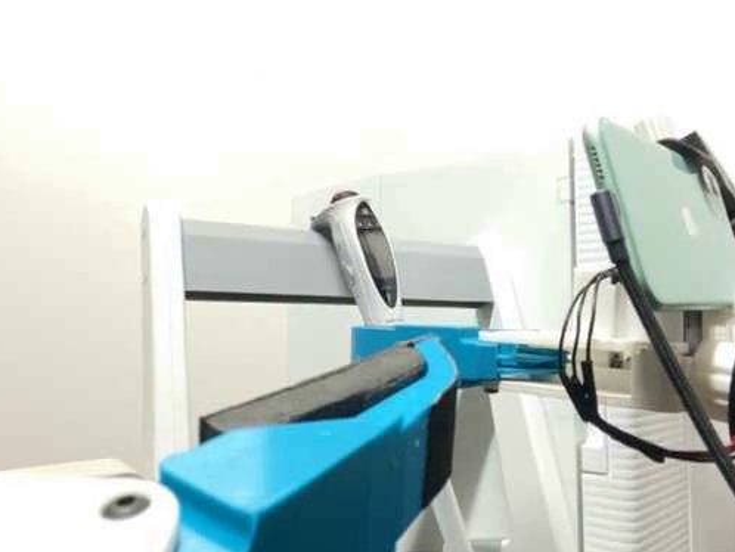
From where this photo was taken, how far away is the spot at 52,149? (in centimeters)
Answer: 84.4 centimeters
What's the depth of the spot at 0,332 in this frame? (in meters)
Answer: 0.793 meters
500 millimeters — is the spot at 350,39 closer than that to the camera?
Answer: no
